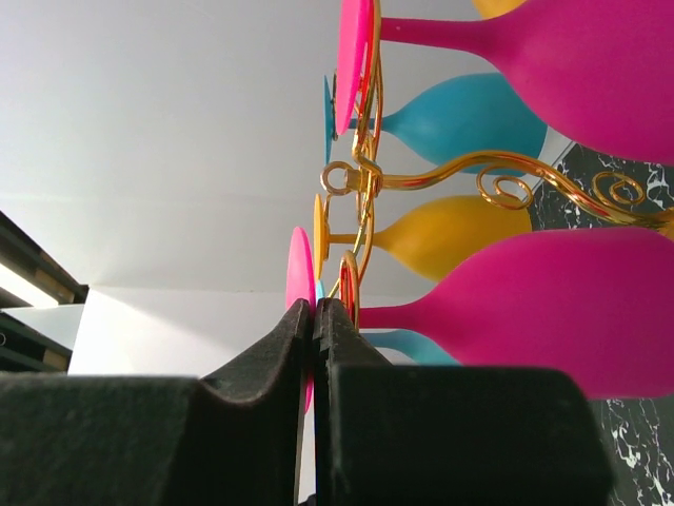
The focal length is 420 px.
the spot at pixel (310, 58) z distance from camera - 502 mm
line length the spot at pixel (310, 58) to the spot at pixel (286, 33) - 41 mm
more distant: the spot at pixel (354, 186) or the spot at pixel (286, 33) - the spot at pixel (286, 33)
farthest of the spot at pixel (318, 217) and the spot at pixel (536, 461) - the spot at pixel (318, 217)
